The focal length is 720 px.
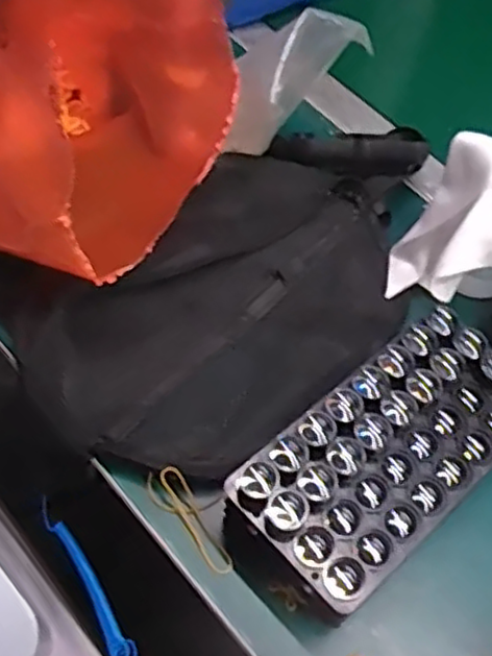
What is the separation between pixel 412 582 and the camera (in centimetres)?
44.2

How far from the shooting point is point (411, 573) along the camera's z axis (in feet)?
1.46

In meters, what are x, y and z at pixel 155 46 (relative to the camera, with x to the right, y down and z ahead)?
(-0.074, -0.233, 0.622)

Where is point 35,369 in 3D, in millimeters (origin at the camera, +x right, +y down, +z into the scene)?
(-138, 28, 484)

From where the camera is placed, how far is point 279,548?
1.310 ft

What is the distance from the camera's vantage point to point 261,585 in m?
0.44

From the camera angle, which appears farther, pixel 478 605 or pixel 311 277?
pixel 311 277

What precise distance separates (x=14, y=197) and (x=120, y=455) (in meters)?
0.24

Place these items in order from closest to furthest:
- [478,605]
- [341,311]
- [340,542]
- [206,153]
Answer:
[340,542], [478,605], [206,153], [341,311]

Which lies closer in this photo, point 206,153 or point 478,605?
point 478,605

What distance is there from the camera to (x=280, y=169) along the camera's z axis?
1.891 ft

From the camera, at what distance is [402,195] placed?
1.919 feet

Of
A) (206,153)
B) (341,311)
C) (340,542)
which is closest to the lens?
(340,542)

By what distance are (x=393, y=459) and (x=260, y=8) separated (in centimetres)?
50.7

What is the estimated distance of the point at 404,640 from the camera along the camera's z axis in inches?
16.78

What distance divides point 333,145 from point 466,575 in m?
0.34

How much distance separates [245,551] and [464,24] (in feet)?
2.62

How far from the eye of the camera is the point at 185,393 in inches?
19.67

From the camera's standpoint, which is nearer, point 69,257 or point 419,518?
point 419,518

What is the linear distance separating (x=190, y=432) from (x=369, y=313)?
0.16 meters

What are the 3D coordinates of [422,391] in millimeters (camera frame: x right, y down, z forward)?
(109, 39, 441)

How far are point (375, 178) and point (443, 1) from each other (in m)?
0.51

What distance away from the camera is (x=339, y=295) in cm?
53.4
